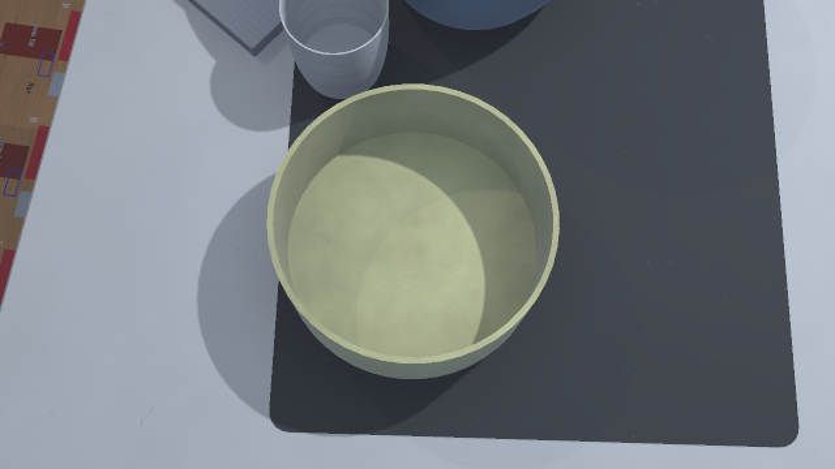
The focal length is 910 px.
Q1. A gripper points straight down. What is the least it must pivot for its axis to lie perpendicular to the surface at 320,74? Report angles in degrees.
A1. 87

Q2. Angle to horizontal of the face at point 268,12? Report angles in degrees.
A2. 0

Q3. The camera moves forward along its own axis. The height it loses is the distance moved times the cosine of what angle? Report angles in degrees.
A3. 16

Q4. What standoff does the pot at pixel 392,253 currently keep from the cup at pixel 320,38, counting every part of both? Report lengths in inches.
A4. 0.9

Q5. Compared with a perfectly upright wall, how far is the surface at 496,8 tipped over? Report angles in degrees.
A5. 10

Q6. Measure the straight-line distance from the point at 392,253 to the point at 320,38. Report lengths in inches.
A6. 5.9

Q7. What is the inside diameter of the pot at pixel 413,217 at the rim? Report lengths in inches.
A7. 5.8

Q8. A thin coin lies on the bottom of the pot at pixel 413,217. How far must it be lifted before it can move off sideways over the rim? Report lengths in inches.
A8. 2.4

